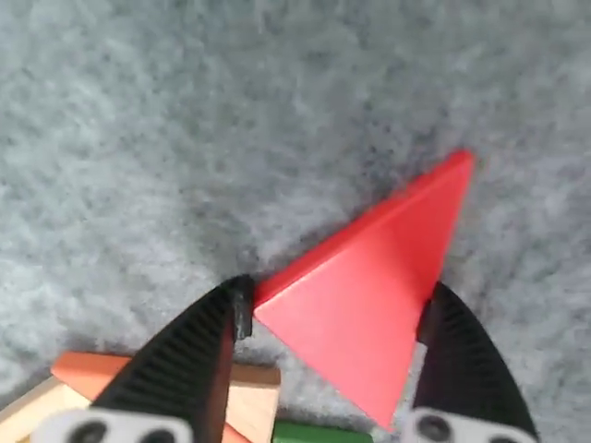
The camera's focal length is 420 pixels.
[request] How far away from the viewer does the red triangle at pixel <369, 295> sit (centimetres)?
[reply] 11.4 centimetres
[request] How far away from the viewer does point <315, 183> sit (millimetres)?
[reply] 105 millimetres
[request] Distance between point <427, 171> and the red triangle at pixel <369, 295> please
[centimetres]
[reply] 3.7 centimetres
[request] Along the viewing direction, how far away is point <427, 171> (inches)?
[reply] 4.0 inches
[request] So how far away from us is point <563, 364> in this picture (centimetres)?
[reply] 13.0 centimetres
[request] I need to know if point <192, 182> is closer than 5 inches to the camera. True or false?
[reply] true
